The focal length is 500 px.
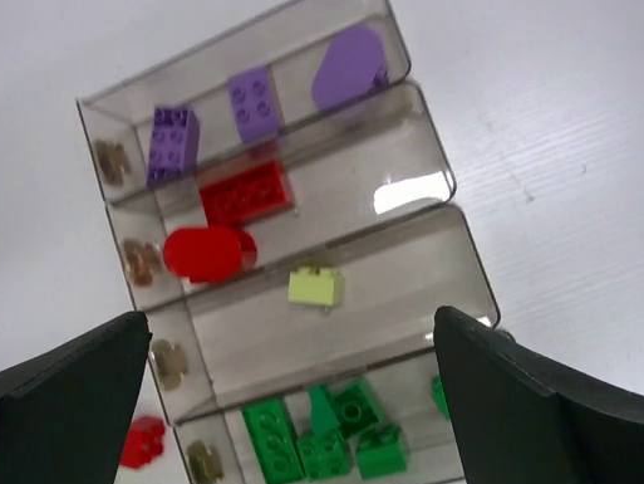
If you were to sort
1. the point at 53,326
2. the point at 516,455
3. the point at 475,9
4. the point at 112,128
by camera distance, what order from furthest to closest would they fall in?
the point at 53,326, the point at 112,128, the point at 475,9, the point at 516,455

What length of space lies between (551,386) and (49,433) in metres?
0.092

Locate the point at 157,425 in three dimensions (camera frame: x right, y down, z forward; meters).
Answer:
(-0.133, 0.148, 0.391)

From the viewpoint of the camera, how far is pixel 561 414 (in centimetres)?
7.5

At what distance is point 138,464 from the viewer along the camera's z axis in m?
0.370

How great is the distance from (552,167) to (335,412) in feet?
0.722

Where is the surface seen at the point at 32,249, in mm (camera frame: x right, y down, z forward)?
(-260, 7, 434)

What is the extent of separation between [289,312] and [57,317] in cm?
21.4

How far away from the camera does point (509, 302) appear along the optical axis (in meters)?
0.341

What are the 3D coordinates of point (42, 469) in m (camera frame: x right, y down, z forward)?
(-0.051, 0.041, 0.087)

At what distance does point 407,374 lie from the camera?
0.355 meters

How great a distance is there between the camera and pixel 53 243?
16.88 inches

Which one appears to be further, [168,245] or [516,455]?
[168,245]

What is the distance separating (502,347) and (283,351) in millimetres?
284

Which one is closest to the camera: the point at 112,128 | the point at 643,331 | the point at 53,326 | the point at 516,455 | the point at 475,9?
the point at 516,455

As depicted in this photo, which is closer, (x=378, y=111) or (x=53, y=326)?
(x=378, y=111)

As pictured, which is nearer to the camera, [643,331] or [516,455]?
[516,455]

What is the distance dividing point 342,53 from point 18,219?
1.061 ft

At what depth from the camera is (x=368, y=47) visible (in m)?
0.335

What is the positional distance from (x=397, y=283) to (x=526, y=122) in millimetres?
141

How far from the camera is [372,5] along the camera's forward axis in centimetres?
35.1

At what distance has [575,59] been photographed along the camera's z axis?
0.338 meters

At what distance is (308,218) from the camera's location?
376mm
